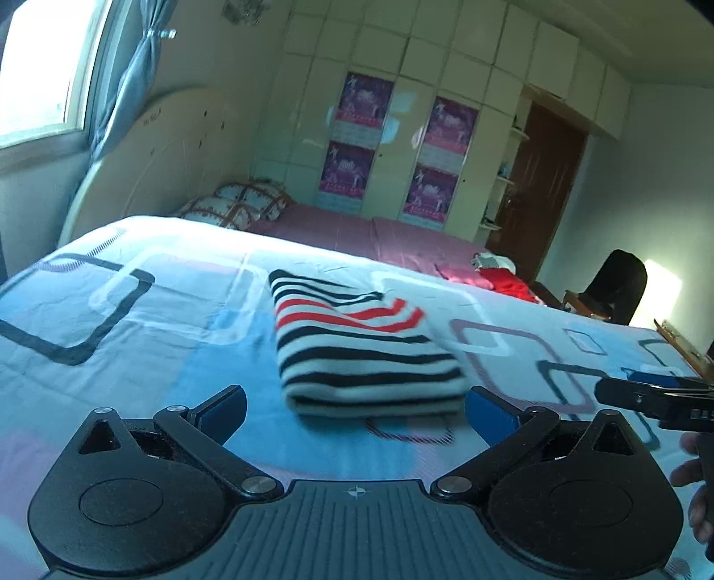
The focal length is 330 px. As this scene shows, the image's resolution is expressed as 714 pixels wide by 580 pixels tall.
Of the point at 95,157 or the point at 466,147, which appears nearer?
the point at 95,157

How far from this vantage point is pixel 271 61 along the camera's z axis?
77.04 inches

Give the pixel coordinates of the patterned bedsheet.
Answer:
[133, 338]

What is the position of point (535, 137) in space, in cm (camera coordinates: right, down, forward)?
(190.2, -180.8, 281.9)

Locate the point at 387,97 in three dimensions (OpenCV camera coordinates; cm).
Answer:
(25.7, -170.6, 230.0)

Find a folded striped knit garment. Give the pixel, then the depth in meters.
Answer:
[361, 352], 0.385 meters

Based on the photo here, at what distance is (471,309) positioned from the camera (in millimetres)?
703

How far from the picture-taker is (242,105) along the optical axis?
70.01 inches

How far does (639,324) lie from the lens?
7.025 ft

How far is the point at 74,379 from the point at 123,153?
92.3cm

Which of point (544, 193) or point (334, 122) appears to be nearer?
point (334, 122)

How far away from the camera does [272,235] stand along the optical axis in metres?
1.588

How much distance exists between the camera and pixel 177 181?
4.186 ft

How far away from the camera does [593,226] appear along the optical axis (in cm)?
282.7

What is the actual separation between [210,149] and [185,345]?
156.0cm

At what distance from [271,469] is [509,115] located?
10.278 ft

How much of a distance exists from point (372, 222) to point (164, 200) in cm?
139.0

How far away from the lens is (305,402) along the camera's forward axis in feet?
1.089

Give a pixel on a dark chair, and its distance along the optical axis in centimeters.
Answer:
[617, 285], 228.1 centimeters

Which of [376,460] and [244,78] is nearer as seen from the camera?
[376,460]
